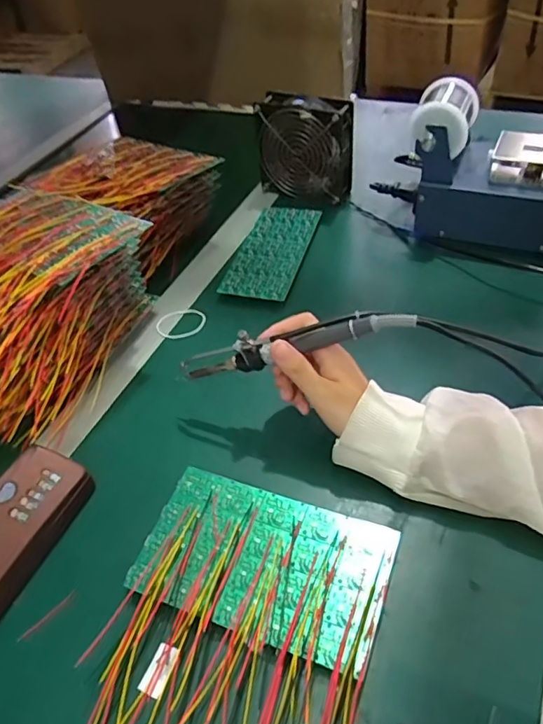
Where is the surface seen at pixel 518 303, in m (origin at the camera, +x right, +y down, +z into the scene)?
(0.254, -0.058, 0.545)

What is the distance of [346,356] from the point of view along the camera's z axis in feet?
1.38

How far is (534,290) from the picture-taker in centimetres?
55.0

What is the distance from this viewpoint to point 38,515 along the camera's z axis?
1.317ft

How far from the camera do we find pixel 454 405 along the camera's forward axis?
1.310 feet

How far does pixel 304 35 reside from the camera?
2.639 ft

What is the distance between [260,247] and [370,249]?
132mm

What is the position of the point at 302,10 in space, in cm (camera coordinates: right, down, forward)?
(4.5, -50.3, 78.1)

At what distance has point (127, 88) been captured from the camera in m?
1.01

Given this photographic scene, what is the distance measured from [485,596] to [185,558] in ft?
0.69

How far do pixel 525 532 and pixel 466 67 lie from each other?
2.36 m

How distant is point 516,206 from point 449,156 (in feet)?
0.30

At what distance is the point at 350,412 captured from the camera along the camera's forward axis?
1.313ft

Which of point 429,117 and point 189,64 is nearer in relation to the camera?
point 429,117

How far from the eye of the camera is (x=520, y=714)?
30.4 centimetres

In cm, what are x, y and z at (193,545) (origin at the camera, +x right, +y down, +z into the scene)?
(-5.8, 13.7, 38.8)

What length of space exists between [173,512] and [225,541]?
50 millimetres

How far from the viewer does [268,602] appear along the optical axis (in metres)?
0.35

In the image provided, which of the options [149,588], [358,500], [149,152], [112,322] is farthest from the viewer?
[149,152]

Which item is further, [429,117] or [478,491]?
[429,117]

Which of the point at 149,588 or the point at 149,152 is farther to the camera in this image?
the point at 149,152

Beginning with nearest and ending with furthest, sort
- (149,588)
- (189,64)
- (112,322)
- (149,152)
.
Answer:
1. (149,588)
2. (112,322)
3. (149,152)
4. (189,64)

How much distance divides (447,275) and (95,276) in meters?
0.37
